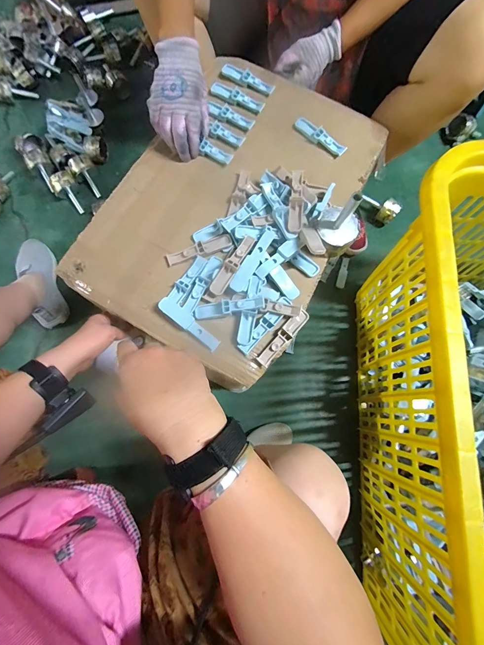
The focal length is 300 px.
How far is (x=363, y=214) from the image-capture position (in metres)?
0.868

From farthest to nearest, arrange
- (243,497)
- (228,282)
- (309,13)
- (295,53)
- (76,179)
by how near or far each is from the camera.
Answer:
1. (76,179)
2. (309,13)
3. (295,53)
4. (228,282)
5. (243,497)

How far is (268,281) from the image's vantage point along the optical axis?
1.474 ft

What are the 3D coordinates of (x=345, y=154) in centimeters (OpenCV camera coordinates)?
(17.4, -28.3, 52.1)

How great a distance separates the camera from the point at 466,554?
29.3 cm

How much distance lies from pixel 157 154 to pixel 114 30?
0.789 metres

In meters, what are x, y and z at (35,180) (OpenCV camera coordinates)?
(-0.586, -0.403, 0.852)

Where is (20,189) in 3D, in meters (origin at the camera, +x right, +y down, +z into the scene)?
(-0.626, -0.376, 0.847)

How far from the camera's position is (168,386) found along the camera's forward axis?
23.4 centimetres

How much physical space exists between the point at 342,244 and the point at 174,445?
354mm

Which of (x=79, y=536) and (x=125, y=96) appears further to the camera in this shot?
(x=125, y=96)

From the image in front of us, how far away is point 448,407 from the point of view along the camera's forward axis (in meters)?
0.335

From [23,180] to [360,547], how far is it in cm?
129.0

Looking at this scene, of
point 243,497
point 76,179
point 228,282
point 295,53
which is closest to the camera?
point 243,497

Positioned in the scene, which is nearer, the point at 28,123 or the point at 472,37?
the point at 472,37

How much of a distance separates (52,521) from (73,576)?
76 millimetres

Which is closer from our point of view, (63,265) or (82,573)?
(82,573)

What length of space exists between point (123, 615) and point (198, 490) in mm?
179

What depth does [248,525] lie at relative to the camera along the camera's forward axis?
205 millimetres

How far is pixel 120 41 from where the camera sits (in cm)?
93.8

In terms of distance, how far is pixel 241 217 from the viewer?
0.450 meters

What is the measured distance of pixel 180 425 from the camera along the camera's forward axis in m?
0.214

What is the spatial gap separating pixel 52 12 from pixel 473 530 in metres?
1.521
